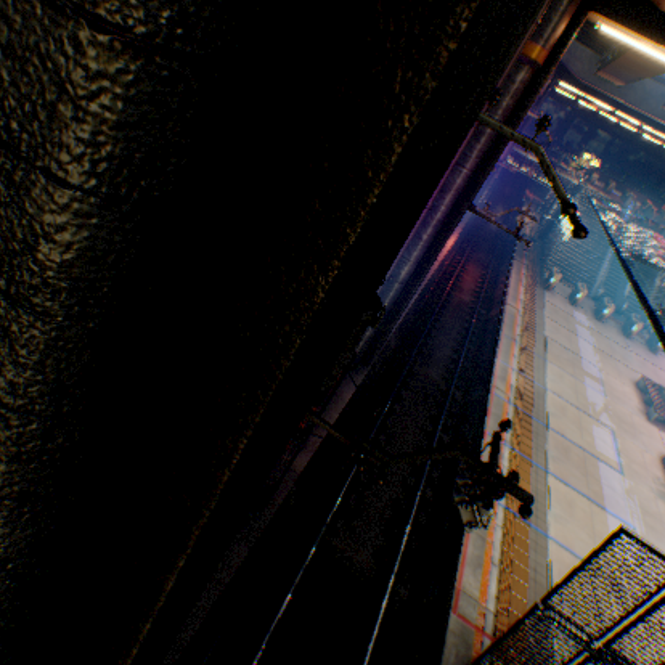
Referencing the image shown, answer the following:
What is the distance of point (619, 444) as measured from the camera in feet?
72.9

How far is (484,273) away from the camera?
1421 inches

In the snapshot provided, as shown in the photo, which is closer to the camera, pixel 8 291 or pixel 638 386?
pixel 8 291

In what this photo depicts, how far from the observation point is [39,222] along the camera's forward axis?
1301 mm

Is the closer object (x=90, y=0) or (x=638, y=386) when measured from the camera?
(x=90, y=0)

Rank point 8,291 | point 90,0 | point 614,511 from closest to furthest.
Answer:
point 90,0 → point 8,291 → point 614,511

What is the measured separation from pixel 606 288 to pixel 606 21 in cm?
3212

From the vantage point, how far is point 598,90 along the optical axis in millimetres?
37464

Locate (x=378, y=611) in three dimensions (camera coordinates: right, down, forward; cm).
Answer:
(109, 635, 1284)

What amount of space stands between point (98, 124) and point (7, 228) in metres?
0.43

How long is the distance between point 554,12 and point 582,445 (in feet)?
52.0

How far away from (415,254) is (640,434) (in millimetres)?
15882

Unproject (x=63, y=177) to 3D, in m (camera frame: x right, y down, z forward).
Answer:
(-0.65, -0.38, 1.22)

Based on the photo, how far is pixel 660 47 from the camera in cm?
1174

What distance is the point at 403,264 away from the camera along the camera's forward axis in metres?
15.6

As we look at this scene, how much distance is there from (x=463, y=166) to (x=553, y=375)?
47.7 ft

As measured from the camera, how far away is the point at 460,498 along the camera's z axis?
635 centimetres

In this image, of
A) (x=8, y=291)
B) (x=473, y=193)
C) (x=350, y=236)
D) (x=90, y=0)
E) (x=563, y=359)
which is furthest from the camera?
(x=563, y=359)

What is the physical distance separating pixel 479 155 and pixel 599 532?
12413 mm

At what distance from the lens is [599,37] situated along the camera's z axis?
31.0 metres

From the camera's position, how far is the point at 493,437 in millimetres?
6820

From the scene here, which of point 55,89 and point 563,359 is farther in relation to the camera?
point 563,359

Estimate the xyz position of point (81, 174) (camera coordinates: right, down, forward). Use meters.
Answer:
(-0.61, -0.39, 1.21)
